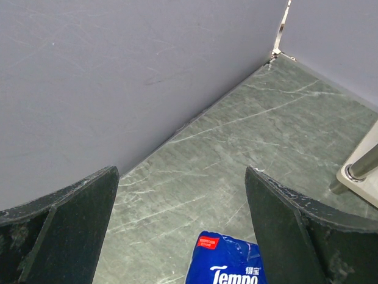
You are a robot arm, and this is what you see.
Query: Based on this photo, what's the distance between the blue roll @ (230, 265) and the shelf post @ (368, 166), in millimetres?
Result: 236 mm
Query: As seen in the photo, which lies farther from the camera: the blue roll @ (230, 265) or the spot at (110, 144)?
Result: the spot at (110, 144)
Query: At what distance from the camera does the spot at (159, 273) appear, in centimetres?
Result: 37 cm
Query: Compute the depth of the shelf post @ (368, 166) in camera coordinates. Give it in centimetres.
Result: 33 cm
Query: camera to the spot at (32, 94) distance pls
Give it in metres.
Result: 0.26 m
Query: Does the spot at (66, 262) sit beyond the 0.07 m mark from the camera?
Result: yes
